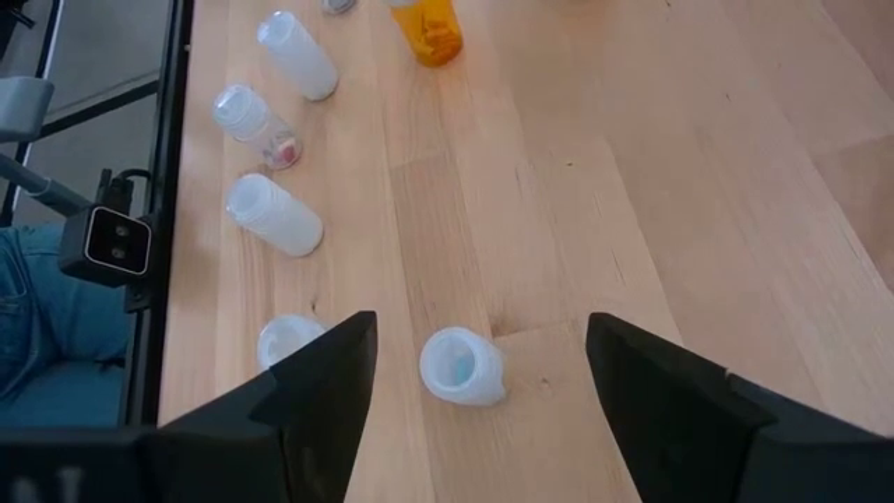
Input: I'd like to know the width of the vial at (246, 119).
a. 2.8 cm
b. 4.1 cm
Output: a
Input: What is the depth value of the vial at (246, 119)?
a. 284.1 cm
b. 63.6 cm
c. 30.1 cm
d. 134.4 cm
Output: c
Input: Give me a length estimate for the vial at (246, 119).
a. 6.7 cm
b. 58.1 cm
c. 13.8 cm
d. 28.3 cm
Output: a
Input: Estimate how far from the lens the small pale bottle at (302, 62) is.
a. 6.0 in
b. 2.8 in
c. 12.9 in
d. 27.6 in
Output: c
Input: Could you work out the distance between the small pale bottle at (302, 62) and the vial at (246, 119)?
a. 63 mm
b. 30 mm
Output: a
